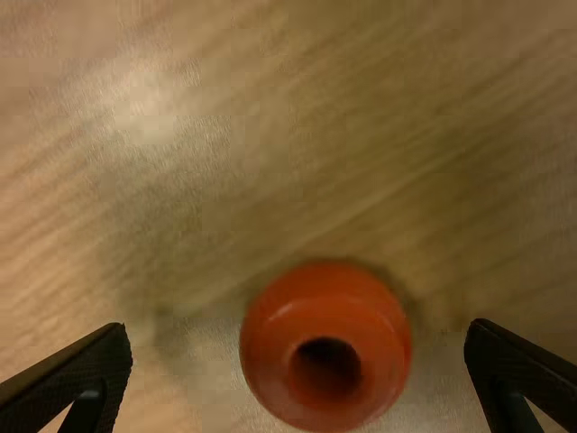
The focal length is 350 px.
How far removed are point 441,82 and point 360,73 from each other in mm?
19

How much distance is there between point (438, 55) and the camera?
0.269ft

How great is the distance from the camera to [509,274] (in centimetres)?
9.4

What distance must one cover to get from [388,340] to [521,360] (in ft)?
0.082

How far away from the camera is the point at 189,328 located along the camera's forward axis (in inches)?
3.99

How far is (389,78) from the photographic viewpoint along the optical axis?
0.275ft

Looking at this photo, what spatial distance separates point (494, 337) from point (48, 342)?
121 mm

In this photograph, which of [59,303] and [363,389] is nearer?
[363,389]

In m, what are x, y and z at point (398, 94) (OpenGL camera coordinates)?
(0.026, 0.029, -0.084)

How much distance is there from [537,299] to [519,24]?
70mm

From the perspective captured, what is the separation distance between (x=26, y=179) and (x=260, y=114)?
0.066 metres

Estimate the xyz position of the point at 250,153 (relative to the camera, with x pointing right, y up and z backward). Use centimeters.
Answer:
(-1.0, 1.5, -8.9)

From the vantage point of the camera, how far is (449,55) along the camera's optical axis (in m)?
0.082

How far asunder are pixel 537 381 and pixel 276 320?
0.165 feet

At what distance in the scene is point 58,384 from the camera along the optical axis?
0.061 metres

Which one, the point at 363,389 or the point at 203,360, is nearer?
the point at 363,389

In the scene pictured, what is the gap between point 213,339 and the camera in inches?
4.01

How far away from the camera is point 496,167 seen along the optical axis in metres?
0.087

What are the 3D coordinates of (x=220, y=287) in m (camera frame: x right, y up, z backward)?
(-0.020, -0.020, -0.098)

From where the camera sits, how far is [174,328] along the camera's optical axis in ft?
0.334

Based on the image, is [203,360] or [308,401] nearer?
[308,401]
